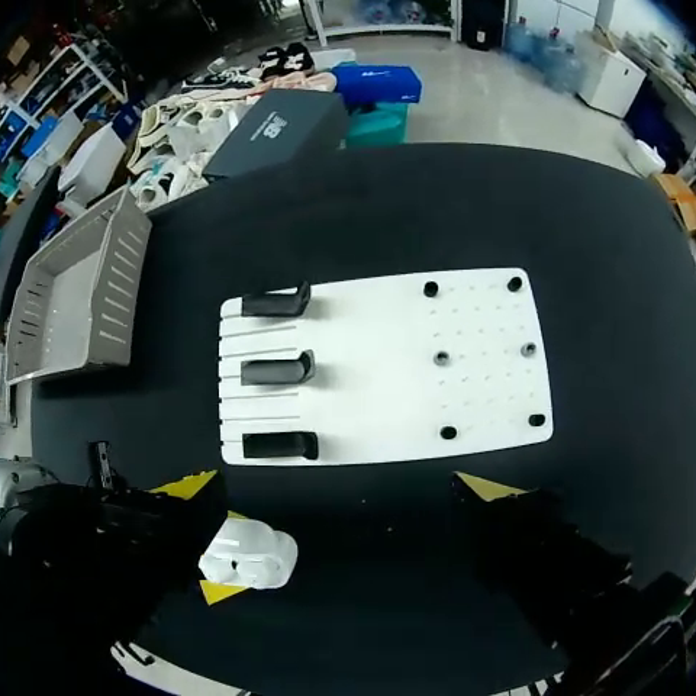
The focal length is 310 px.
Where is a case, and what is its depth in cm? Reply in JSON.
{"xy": [248, 554], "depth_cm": 11.5}
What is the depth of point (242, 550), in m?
0.115
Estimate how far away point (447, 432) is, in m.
0.226
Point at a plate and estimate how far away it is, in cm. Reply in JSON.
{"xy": [376, 321], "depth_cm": 25.7}
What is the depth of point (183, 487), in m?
0.086
